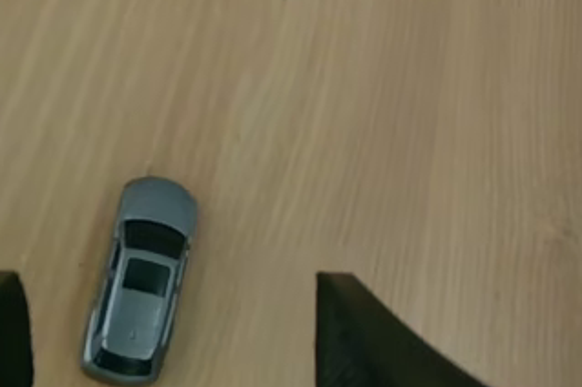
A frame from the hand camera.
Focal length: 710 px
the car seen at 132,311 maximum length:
6.7 centimeters
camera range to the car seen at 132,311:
21.6 centimeters
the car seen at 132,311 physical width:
2.4 centimeters
